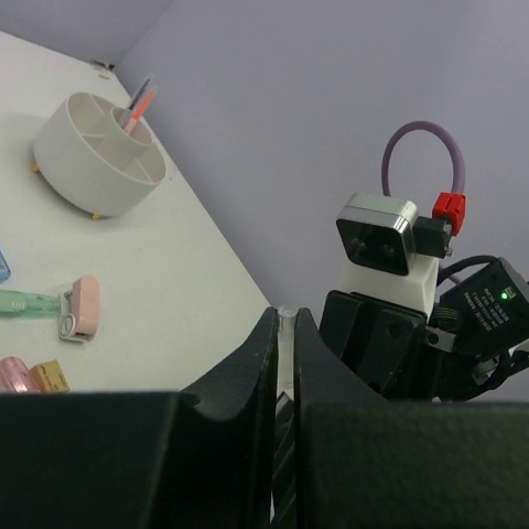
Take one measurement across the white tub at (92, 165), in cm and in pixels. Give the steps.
Real size ≈ 10.8 cm
Edge pixels: (66, 198), (122, 129)
Size in the image = √((122 − 66)² + (198 − 129)²) = 89 px
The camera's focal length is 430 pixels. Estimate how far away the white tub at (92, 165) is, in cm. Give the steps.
Depth = focal length × real size ÷ size in the image = 430 × 10.8 ÷ 89 = 52.2 cm
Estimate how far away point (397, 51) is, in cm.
74.1
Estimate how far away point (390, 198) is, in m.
0.239
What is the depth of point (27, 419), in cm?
3.4
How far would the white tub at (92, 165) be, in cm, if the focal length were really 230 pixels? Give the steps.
Depth = focal length × real size ÷ size in the image = 230 × 10.8 ÷ 89 = 27.9 cm
